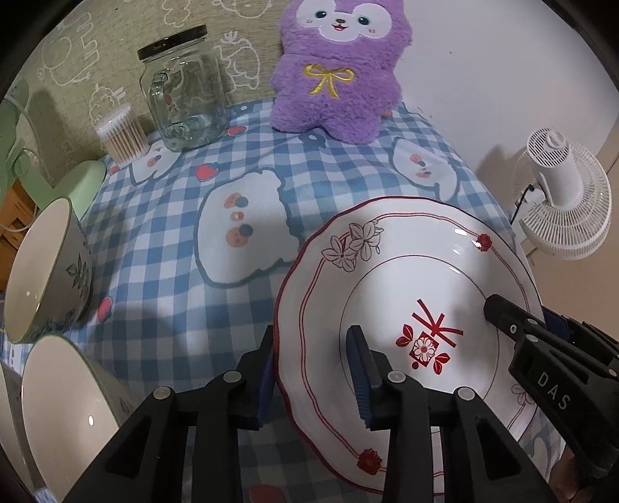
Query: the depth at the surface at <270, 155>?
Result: 0.205 meters
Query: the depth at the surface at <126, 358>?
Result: 0.122 meters
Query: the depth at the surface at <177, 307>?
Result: 0.141 meters
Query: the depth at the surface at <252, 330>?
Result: 0.137 meters
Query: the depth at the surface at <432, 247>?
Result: 0.144 meters
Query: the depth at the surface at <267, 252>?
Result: 0.160 meters
